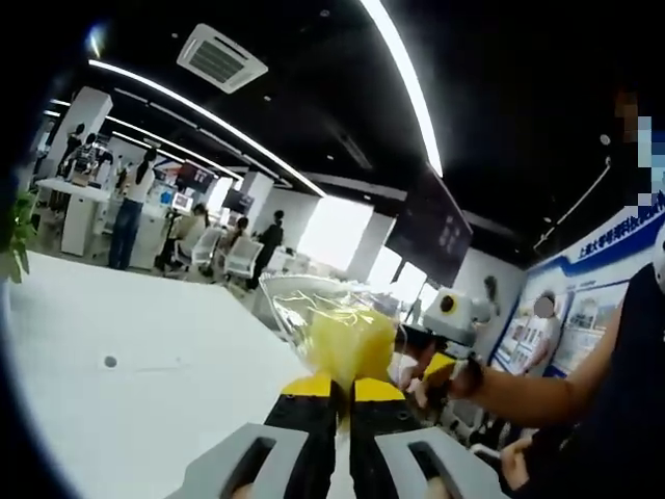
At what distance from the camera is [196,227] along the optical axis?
219.0 centimetres

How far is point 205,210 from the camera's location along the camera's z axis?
2.275 m

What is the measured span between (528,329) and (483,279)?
168.2 cm

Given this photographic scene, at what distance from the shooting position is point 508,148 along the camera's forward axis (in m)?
1.474

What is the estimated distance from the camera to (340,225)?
5.077 m

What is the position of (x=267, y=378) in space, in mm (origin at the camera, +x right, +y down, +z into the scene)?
(-231, 326, 575)

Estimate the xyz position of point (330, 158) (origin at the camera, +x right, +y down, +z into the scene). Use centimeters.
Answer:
(-24.3, -199.9, 356.6)

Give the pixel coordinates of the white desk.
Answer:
(126, 384)

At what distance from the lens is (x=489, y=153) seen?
1.718 metres

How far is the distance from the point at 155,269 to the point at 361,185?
3.823 meters

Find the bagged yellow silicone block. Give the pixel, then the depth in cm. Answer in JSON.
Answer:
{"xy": [347, 342], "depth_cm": 11.1}

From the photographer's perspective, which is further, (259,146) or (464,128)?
(259,146)

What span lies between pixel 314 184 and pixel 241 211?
7.197 ft

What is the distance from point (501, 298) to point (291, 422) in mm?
4428

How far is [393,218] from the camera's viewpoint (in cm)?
462.7

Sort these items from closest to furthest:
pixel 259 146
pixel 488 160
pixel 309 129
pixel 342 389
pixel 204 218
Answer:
pixel 342 389
pixel 488 160
pixel 204 218
pixel 309 129
pixel 259 146

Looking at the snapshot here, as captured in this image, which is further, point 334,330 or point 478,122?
point 478,122

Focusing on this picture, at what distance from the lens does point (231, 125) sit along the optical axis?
2.701 metres

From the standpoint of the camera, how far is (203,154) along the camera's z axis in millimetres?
4524
